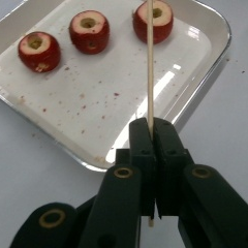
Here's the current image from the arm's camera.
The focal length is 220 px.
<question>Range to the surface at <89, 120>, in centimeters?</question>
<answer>approximately 15.2 centimeters</answer>
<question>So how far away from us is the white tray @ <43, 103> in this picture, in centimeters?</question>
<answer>approximately 15.8 centimeters</answer>
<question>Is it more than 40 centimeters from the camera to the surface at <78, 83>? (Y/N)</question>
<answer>N</answer>
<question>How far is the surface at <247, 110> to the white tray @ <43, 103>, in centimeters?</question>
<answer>approximately 14.4 centimeters</answer>
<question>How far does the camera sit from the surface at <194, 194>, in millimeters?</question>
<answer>approximately 60 millimeters</answer>
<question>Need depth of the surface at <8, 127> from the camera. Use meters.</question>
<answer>approximately 0.154 meters</answer>
